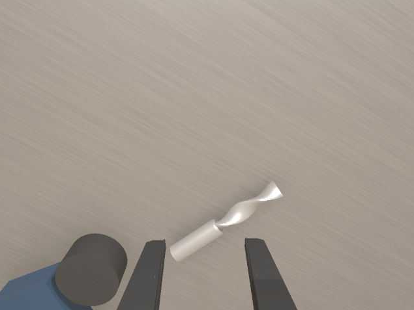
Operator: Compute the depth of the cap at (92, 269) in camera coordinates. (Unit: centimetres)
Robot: 22.9 centimetres
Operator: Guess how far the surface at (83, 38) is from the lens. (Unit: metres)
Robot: 0.204 metres
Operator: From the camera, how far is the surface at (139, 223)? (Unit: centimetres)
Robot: 24.5 centimetres
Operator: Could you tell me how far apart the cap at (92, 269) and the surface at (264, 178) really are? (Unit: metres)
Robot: 0.128 metres
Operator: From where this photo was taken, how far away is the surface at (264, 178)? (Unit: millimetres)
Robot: 231 millimetres
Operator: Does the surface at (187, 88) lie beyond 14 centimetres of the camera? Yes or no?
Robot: Yes
